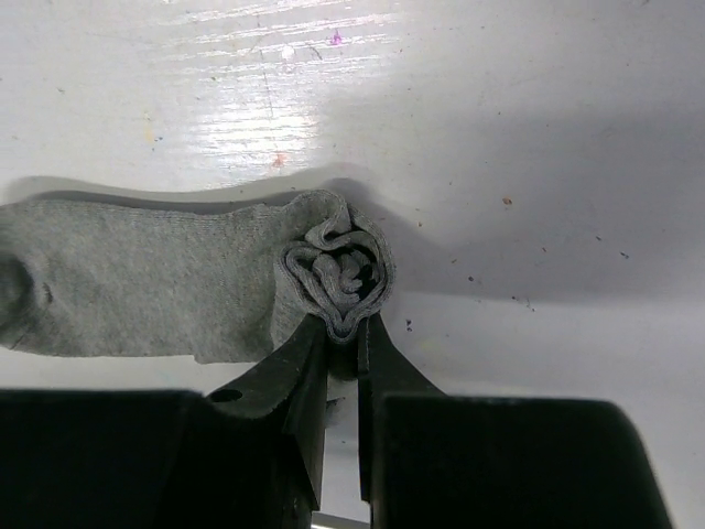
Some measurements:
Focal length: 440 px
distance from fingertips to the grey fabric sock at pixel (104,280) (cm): 12
